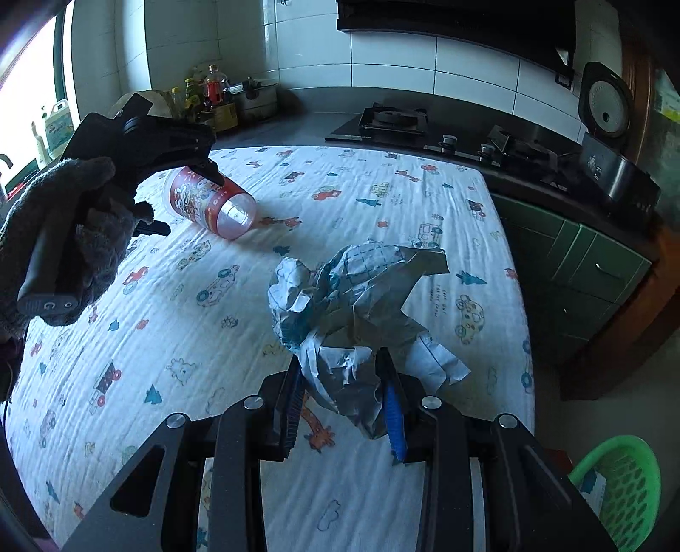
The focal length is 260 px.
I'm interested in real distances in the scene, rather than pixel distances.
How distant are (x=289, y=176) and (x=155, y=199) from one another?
10.72 inches

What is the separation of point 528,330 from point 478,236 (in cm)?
13.3

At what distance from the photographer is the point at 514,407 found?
0.460 feet

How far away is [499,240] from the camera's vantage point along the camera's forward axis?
269 millimetres

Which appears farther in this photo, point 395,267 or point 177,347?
point 177,347

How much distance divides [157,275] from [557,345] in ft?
3.836

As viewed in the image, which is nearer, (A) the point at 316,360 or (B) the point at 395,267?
(A) the point at 316,360

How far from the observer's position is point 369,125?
2.156 ft

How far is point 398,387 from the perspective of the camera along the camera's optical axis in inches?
3.29

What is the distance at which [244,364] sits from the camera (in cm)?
17.3

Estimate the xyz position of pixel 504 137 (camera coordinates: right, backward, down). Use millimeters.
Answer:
(493, -567, -452)

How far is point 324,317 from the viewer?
0.106 metres

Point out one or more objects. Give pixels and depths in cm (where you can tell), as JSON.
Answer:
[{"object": "bottles", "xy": [208, 89], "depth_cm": 63.3}, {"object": "basket", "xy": [616, 488]}, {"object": "cooker", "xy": [604, 106]}, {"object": "cup", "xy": [208, 204], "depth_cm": 23.3}, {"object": "table", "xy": [170, 340], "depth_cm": 18.6}]

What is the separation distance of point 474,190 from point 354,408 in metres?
0.395

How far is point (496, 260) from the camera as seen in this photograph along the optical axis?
24.5 centimetres

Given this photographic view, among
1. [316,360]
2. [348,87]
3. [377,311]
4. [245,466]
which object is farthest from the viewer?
[348,87]

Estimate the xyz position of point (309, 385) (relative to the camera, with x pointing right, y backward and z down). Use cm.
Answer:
(-1.2, -10.1, 3.9)

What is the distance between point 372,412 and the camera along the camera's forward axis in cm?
10.7
